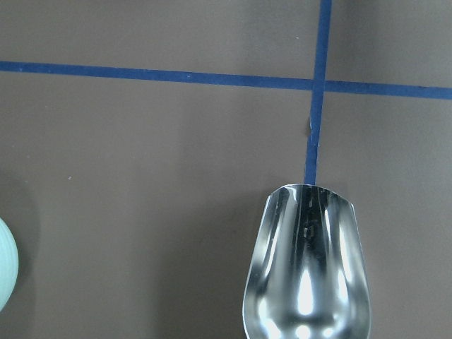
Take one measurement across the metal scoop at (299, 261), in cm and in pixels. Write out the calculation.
Real size ≈ 9.0 cm
Opposite edges: (251, 261), (363, 261)
Apparent size = 363 − 251 = 112 px
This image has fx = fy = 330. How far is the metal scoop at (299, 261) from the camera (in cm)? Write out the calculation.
Depth = focal length × real size ÷ apparent size = 330 × 9.0 ÷ 112 = 26.5 cm
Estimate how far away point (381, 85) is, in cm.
28.5
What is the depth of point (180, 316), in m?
0.298
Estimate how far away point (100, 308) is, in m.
0.307
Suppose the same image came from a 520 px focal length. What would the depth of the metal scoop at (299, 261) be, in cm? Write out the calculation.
Depth = focal length × real size ÷ apparent size = 520 × 9.0 ÷ 112 = 41.8 cm
